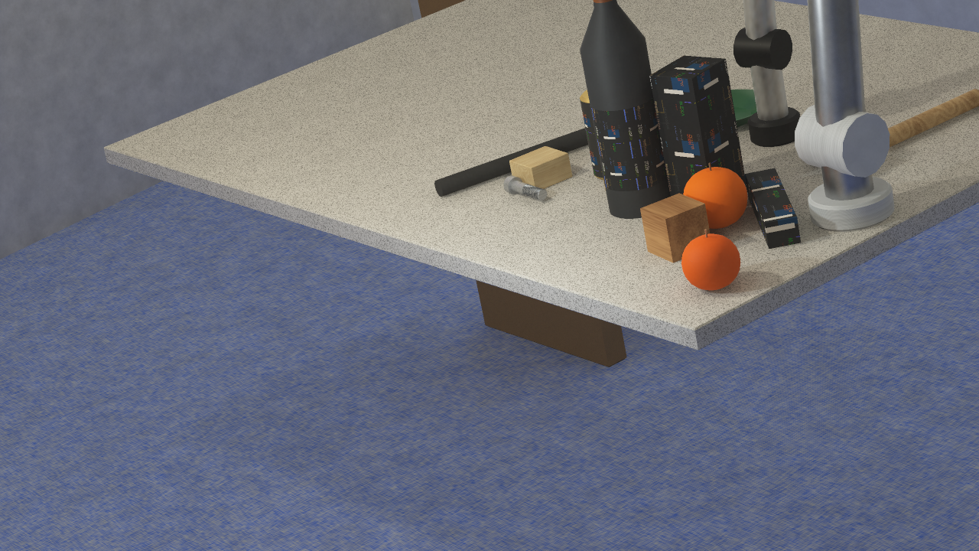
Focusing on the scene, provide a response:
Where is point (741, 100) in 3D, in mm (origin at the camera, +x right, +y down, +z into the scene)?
(370, -256, 3791)

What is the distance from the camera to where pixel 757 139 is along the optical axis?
3624mm

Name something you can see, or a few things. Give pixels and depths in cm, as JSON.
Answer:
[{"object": "cube", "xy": [673, 225], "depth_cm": 328.5}, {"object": "box", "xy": [772, 208], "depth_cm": 330.8}]

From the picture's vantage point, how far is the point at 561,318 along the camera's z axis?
5318mm

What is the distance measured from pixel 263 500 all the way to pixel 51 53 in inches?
78.49

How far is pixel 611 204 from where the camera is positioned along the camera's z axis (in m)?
3.484

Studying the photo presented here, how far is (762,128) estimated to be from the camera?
11.840 feet

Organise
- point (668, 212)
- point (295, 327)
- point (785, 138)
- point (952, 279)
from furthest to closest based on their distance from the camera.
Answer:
point (295, 327) → point (952, 279) → point (785, 138) → point (668, 212)

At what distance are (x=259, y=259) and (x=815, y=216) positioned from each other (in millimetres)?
3053

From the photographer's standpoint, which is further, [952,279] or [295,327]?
[295,327]

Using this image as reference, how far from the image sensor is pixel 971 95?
3.592 meters

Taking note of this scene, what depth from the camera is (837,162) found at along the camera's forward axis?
3.254 metres

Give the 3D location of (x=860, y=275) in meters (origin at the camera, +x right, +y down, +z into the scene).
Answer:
(0.782, -0.001, 5.444)

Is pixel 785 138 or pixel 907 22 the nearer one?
pixel 785 138

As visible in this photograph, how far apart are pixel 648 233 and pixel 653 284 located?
107mm

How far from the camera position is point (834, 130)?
127.94 inches

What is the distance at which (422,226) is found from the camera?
3593 mm

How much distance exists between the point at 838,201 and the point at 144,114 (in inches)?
149.07
